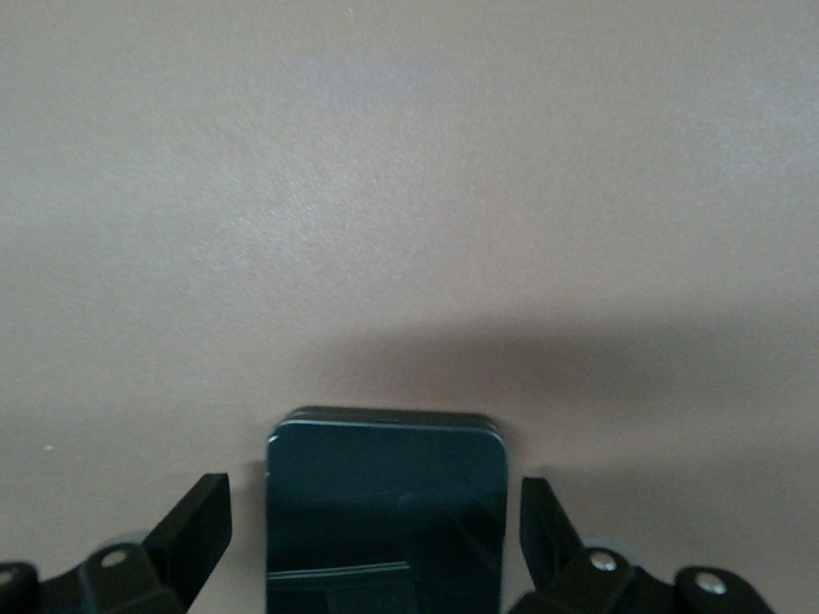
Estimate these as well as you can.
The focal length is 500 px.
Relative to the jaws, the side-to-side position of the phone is 0.003m to the right.
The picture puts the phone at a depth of 0.147m.
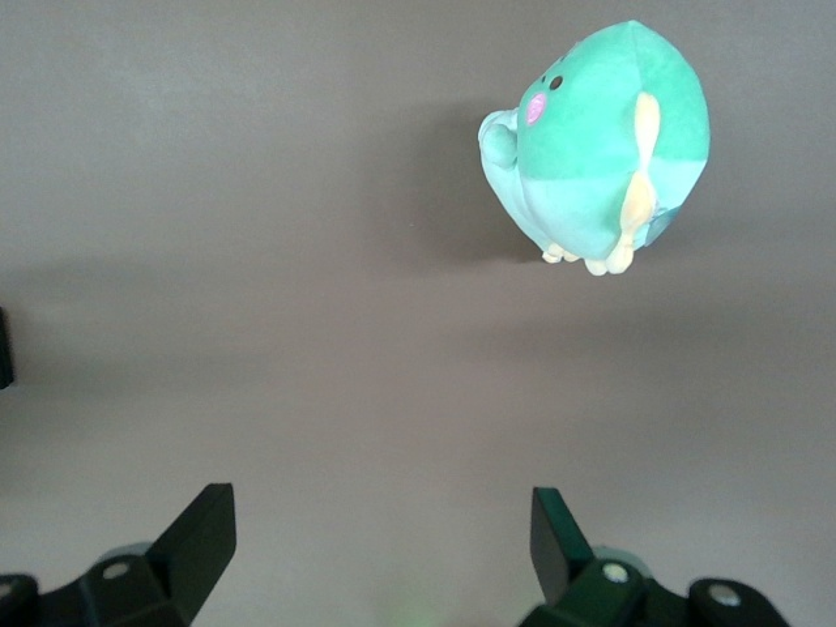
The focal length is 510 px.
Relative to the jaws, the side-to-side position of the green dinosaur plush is 0.101m to the right.
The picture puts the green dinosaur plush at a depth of 0.261m.
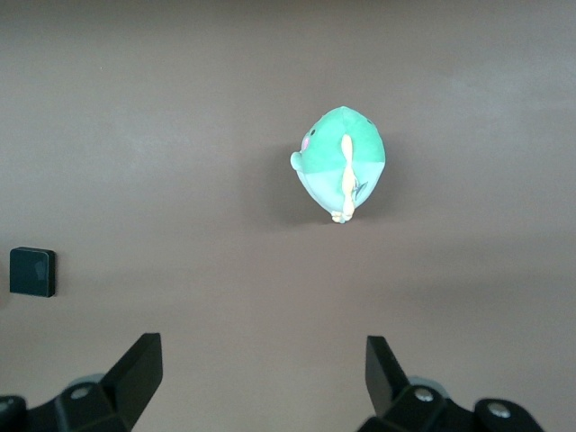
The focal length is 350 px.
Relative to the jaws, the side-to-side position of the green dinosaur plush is 0.069m to the right.
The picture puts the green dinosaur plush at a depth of 0.401m.
